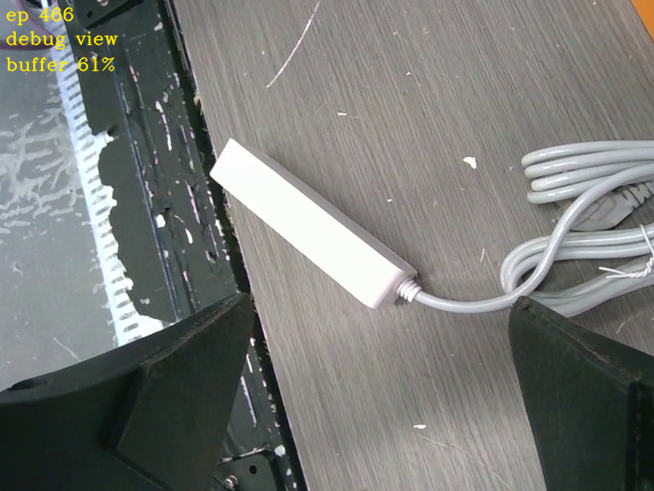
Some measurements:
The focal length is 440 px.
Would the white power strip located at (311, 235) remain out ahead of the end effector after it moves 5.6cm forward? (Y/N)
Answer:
Y
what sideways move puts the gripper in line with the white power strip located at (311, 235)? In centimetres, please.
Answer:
4.4 to the left
